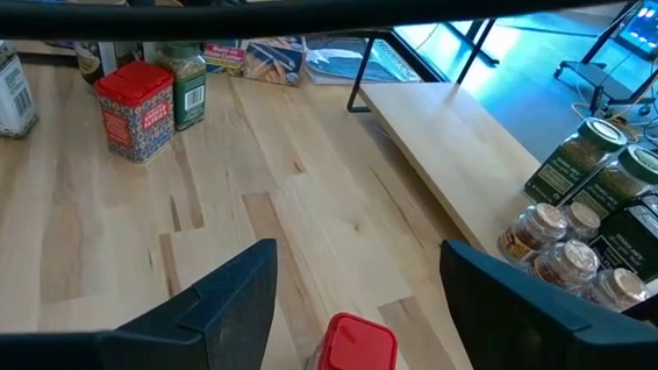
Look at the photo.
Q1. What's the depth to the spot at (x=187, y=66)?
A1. The range from the camera to the spot at (x=187, y=66) is 39.8 centimeters.

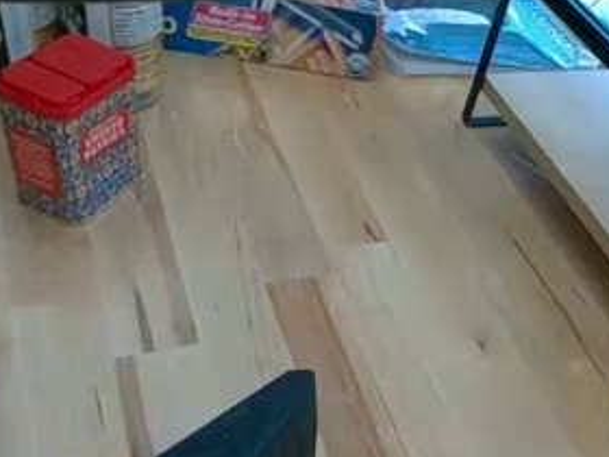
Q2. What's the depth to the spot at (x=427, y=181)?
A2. The range from the camera to the spot at (x=427, y=181) is 50.3 centimeters.

